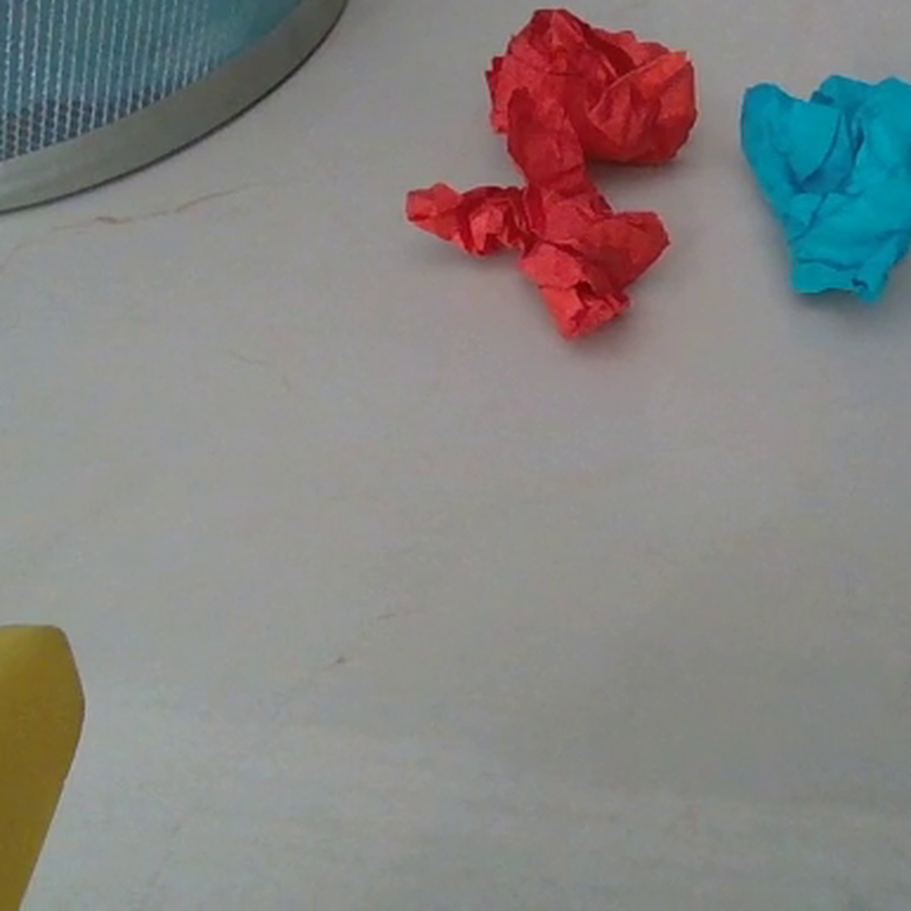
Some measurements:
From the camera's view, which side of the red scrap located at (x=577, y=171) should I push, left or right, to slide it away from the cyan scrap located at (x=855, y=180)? right
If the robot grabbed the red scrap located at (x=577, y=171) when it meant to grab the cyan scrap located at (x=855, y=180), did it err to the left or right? left
